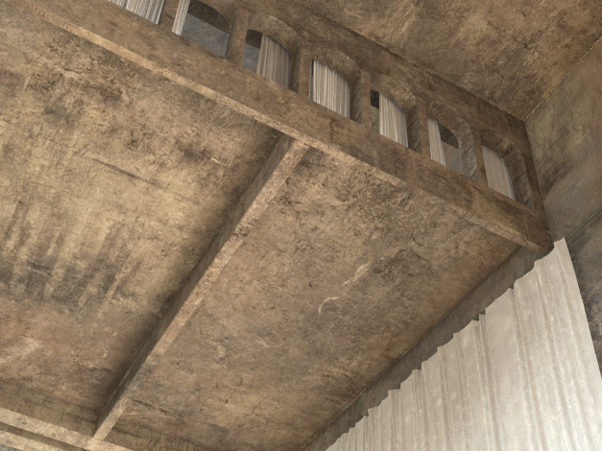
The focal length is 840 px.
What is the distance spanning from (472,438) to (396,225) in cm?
292

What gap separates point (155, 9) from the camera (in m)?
10.5

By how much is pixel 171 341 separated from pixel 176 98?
3.83 m

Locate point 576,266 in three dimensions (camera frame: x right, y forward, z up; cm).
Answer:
(326, 1027, -50)

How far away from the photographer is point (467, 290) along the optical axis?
39.6 ft

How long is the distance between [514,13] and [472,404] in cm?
516

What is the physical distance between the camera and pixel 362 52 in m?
11.7

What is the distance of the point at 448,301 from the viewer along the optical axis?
12.2 meters

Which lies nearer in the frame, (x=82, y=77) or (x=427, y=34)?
(x=82, y=77)

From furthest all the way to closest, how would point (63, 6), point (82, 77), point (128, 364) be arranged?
point (128, 364)
point (82, 77)
point (63, 6)

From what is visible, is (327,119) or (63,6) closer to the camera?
(63,6)

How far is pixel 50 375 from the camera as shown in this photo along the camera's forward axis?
13.8 m

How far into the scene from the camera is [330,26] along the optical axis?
11691mm

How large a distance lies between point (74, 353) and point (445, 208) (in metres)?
6.55

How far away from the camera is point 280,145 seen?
10.2m

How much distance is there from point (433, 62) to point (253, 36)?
2.52 metres

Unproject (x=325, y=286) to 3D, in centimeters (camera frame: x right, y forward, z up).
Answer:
(36, 1211, -88)

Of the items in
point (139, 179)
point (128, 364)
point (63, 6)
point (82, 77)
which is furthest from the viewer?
point (128, 364)

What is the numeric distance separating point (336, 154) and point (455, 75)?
10.9 ft

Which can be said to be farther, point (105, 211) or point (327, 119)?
point (105, 211)

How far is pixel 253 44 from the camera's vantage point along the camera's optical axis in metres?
11.9

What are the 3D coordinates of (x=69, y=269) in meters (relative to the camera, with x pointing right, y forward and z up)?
(-3.34, 12.04, -0.62)

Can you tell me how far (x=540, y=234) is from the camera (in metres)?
10.9
